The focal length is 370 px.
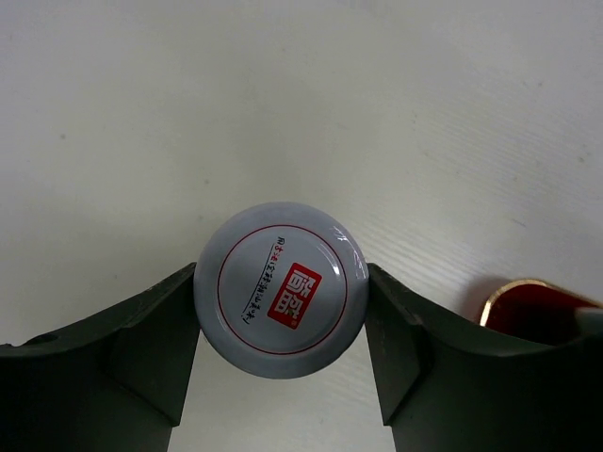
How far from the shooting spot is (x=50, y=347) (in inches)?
2.58

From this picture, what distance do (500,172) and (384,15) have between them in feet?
0.447

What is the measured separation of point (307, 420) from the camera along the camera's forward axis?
0.221 meters

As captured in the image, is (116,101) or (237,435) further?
(116,101)

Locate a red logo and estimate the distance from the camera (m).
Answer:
[295,296], 0.122 m

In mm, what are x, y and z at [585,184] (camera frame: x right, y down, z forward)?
(198, -32, 248)

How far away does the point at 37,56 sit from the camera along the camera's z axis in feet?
0.798

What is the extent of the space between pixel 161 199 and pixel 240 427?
14.9 cm

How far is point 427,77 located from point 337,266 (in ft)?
0.630

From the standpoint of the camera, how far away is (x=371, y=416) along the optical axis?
0.223 metres

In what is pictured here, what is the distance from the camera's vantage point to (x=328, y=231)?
12.4 cm

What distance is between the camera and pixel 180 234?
232 mm

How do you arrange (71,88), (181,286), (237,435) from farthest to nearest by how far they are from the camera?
(71,88) → (237,435) → (181,286)

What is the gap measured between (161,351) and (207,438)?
5.95 inches

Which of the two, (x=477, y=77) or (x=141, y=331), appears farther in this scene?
(x=477, y=77)

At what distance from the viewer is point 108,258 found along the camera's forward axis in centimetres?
22.9

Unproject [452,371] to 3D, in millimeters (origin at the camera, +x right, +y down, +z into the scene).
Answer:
(28, 25, 64)

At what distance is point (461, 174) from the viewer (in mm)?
245
